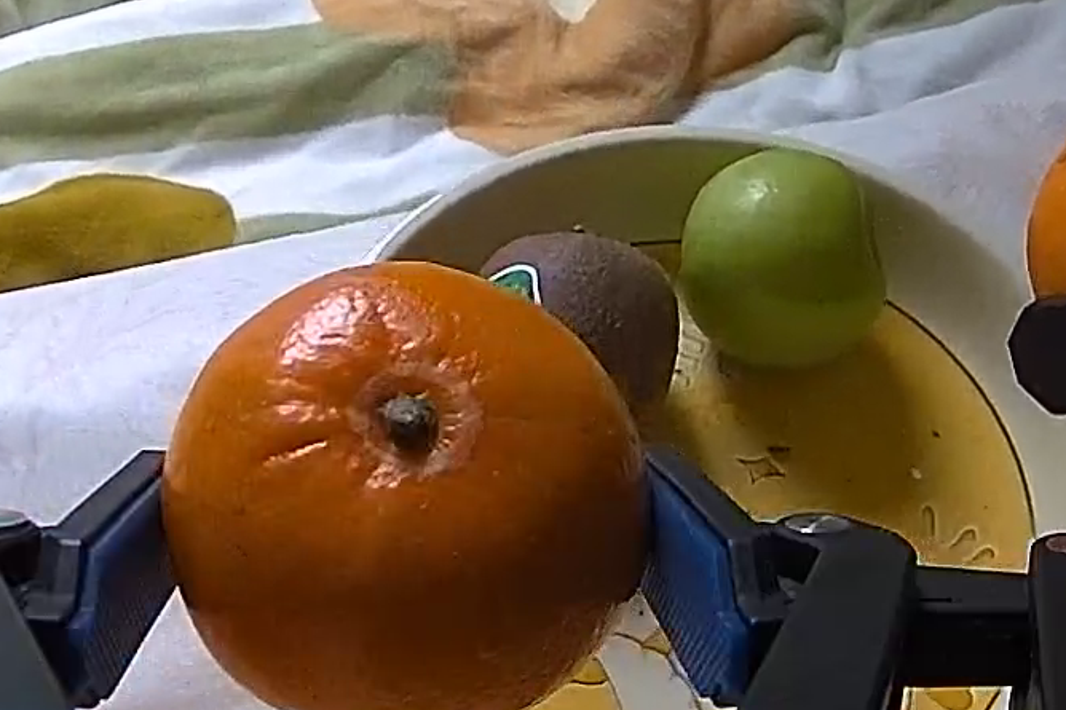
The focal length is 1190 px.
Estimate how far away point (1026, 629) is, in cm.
8.6
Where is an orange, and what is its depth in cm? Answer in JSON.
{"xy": [407, 503], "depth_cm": 11.4}
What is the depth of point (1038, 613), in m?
0.084
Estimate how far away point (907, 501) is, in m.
0.264
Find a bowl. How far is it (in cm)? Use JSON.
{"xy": [945, 428], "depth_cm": 27.5}
